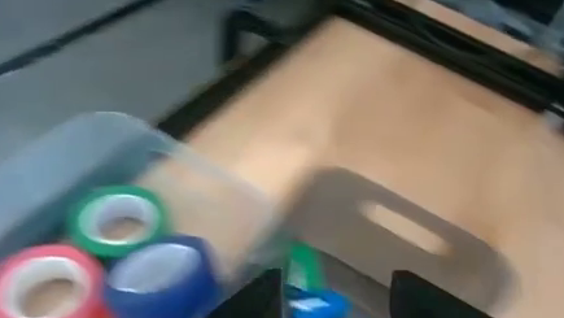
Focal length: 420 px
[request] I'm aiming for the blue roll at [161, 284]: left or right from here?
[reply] left
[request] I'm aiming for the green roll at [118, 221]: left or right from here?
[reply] left
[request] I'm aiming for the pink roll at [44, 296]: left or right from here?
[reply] left
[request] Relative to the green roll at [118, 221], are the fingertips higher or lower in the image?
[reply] lower
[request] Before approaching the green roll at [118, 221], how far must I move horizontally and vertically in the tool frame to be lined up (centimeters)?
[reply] 13.6 centimeters left; 5.0 centimeters down
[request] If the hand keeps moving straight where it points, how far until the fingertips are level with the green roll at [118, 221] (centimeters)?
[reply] about 17.8 centimeters
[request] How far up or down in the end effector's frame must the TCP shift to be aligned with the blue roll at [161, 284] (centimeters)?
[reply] 5.7 centimeters down
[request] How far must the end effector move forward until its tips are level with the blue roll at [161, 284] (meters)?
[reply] about 0.101 meters
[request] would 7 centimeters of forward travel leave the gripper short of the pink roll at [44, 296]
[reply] yes
